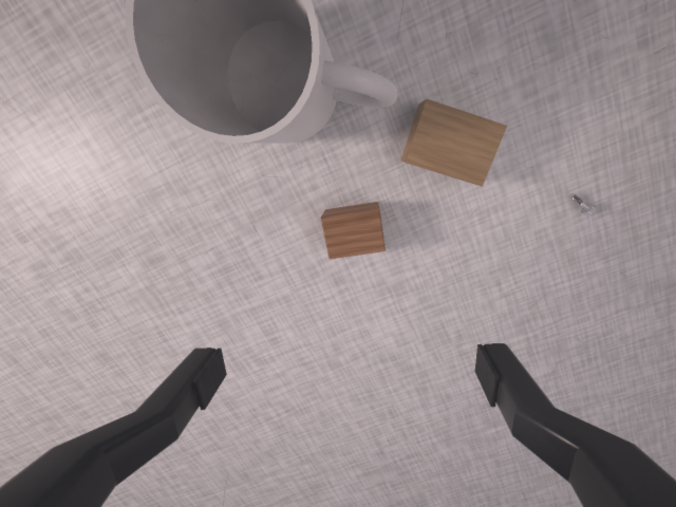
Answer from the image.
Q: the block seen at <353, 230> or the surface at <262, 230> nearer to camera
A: the block seen at <353, 230>
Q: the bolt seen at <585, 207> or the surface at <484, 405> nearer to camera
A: the bolt seen at <585, 207>
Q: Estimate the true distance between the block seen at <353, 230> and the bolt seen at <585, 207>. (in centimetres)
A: 17.4 cm
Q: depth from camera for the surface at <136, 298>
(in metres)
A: 0.285 m
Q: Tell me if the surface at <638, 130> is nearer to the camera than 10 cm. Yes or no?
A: no
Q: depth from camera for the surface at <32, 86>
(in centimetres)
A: 23.6 cm
